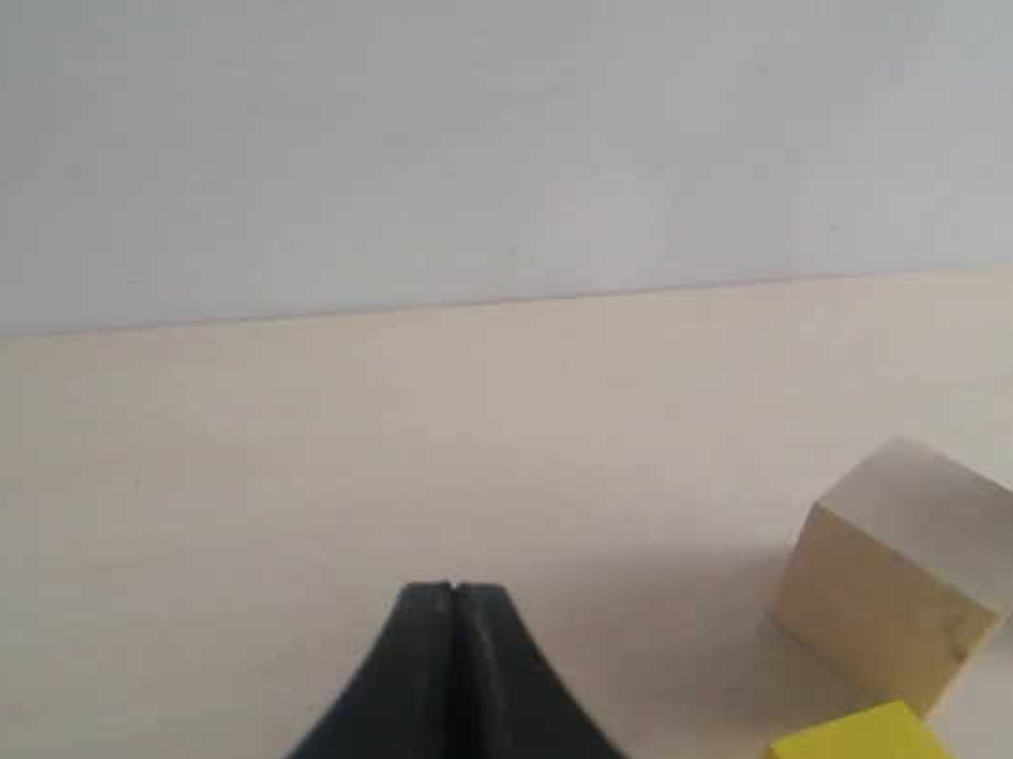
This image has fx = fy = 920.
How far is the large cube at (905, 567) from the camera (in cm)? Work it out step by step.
True size ≈ 10.3 cm
Endpoints: (835, 660), (977, 475)
Size in pixels = sqrt((977 - 835)^2 + (660 - 475)^2) = 233 px
Depth = focal length * true size / size in pixels = 920 * 10.3 / 233 = 40.7 cm
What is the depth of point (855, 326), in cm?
66.7
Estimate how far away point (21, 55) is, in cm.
49.6
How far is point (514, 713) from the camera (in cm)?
8.4
